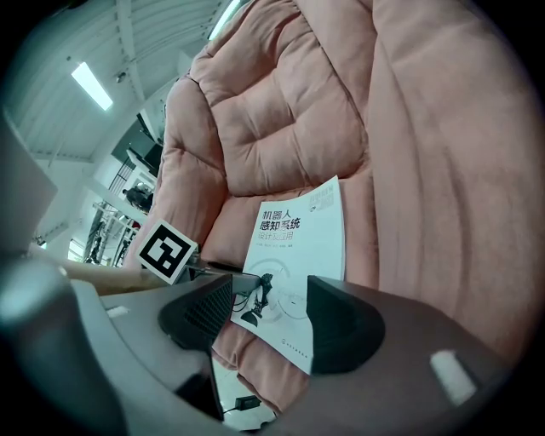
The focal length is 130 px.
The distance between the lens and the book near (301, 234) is 19cm.
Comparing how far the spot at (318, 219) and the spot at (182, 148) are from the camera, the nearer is the spot at (318, 219).
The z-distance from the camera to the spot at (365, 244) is 12cm.
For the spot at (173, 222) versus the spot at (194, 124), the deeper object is the spot at (194, 124).
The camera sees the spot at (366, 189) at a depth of 14cm.
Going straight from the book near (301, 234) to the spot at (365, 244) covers 9cm.
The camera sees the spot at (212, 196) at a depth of 32cm.
